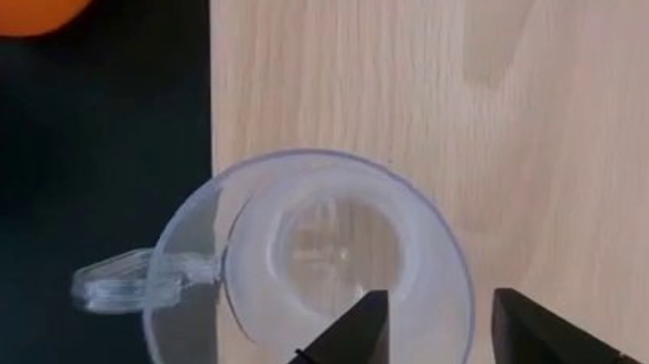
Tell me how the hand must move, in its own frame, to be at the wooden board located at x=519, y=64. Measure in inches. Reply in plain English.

It's 1.5 inches to the right, 1.7 inches up and 4.0 inches forward.

